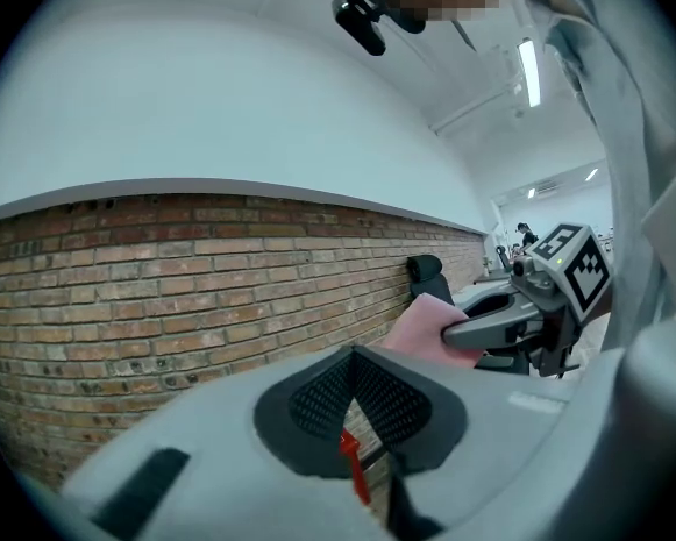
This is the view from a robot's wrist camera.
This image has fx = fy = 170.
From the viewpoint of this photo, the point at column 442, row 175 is 144.3 cm away.
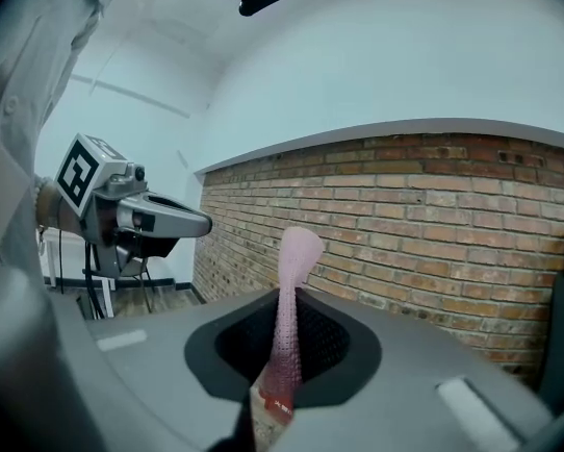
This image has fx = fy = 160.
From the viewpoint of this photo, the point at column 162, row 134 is 143.5 cm away.
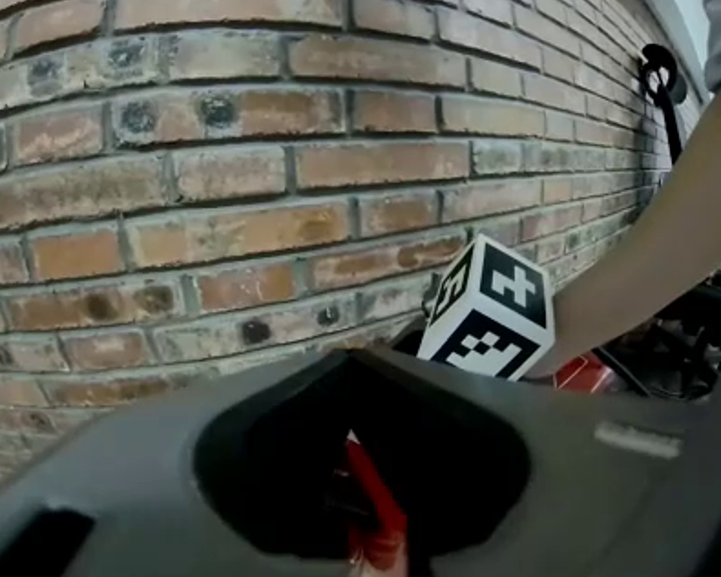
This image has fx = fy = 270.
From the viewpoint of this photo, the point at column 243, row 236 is 26.0 cm away.
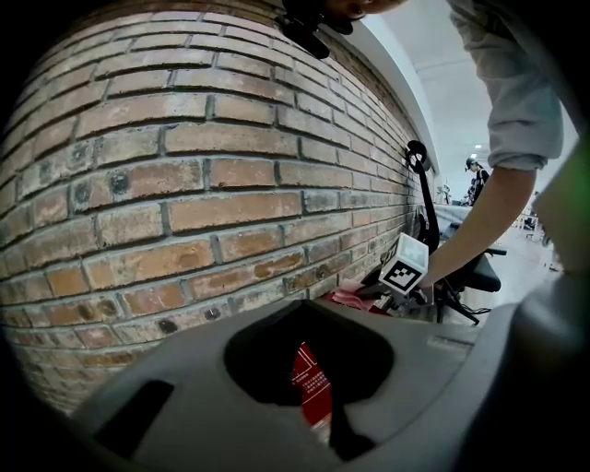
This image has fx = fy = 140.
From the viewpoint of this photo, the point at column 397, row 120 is 58.0 cm away.
